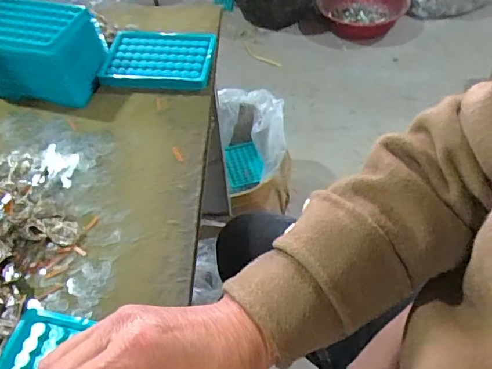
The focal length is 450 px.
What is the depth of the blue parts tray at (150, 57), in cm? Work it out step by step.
Endpoints: (106, 58), (212, 62)
True span: about 13.3 cm
Span in pixels = sqrt((212 - 106)^2 + (62 - 58)^2) = 106 px
Distance from the camera = focal length * true span / span in pixels = 450 * 13.3 / 106 = 56.5 cm
